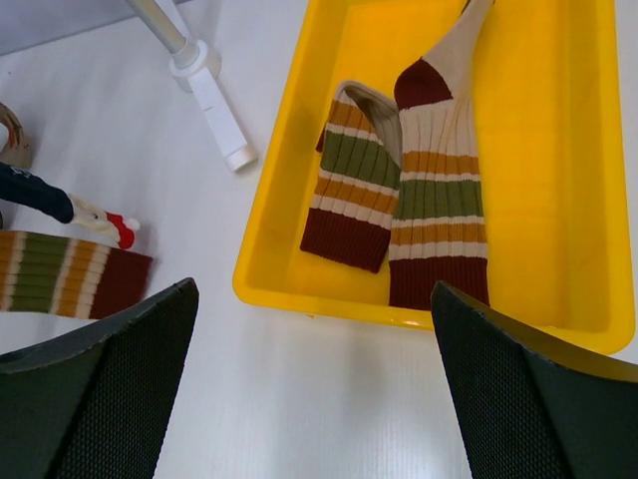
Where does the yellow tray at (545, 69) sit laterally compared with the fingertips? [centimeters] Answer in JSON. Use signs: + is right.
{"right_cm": 19.7}
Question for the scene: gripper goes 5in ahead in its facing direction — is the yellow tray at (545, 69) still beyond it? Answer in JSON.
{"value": true}
